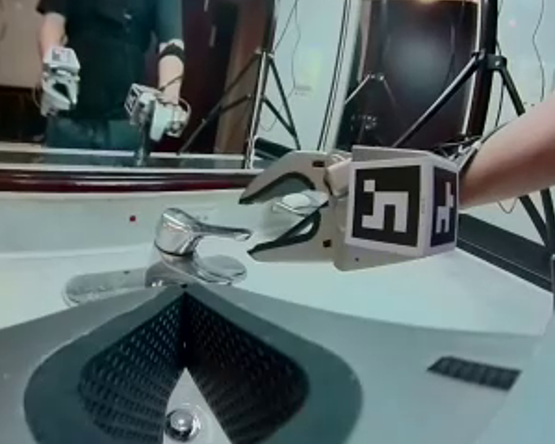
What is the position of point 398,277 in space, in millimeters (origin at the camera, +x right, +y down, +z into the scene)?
(230, 110, 565)

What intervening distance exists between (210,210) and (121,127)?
679 mm

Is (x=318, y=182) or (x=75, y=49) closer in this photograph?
(x=318, y=182)

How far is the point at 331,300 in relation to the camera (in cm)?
45.6

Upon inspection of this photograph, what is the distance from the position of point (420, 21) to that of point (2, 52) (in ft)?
7.894

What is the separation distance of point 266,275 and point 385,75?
30.87 inches

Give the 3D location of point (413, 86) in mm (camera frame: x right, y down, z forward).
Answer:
(465, -406, 857)

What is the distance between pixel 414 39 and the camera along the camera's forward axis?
807mm

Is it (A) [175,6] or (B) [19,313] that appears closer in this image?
(B) [19,313]

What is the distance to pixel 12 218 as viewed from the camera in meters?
0.264

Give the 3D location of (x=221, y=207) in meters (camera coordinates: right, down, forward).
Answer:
(-0.099, -0.025, 0.506)

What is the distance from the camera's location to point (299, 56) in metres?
0.987

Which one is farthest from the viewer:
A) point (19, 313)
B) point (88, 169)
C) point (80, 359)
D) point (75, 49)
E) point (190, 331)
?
point (75, 49)

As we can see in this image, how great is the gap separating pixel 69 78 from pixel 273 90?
633 mm

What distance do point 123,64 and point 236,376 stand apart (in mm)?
1028

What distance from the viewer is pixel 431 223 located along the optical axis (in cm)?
18.4

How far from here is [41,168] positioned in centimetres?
27.0

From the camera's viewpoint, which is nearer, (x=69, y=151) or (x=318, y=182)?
(x=318, y=182)

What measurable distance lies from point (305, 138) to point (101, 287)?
922mm

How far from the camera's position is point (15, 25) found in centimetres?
101.5

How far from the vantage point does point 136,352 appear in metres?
0.079

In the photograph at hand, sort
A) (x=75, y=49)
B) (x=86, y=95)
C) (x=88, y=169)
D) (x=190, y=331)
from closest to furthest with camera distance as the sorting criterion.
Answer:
(x=190, y=331), (x=88, y=169), (x=75, y=49), (x=86, y=95)

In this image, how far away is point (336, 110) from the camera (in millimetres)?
963
